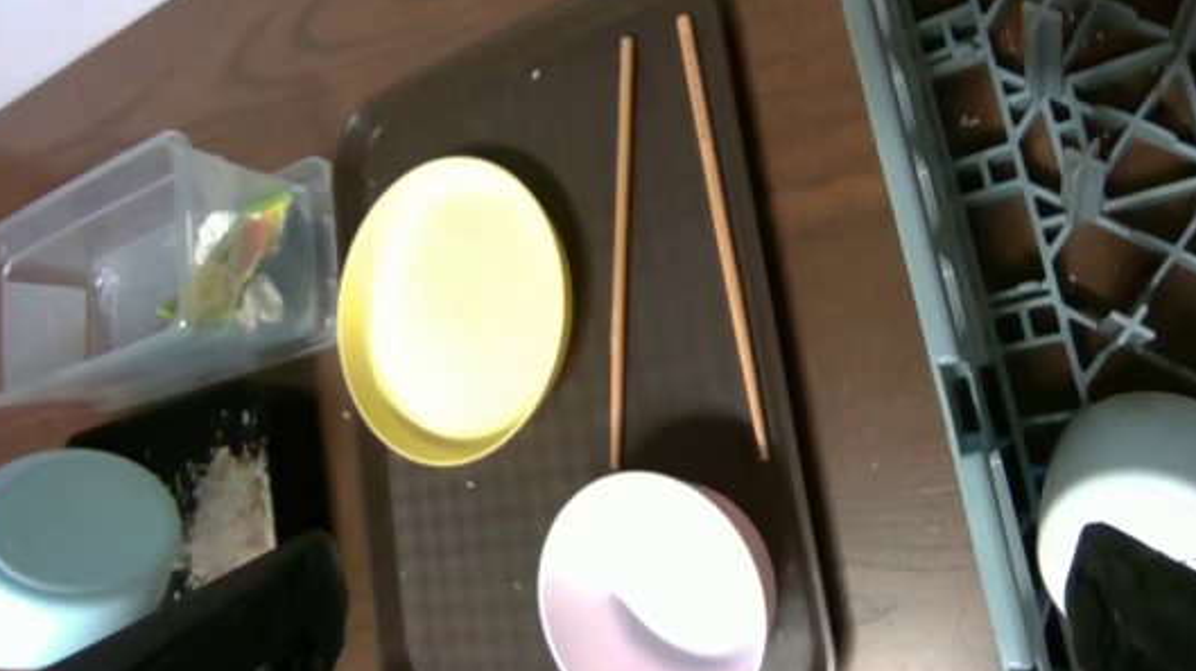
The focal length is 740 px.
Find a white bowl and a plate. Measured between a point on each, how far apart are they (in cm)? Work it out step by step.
White bowl: at (652, 597), depth ≈ 38.3 cm
Plate: at (457, 310), depth ≈ 45.9 cm
Gap in the image plane ≈ 19.7 cm
Depth gap = 45.9 - 38.3 = 7.6 cm
Distance = sqrt(gap in the image plane^2 + depth gap^2) = sqrt(19.7^2 + 7.6^2) = 21.1 cm
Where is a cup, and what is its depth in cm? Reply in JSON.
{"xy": [1158, 495], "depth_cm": 19.9}
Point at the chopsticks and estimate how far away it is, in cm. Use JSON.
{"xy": [620, 238], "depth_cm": 40.6}
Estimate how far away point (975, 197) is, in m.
0.31
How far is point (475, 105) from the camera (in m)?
0.47
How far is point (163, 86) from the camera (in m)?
0.64
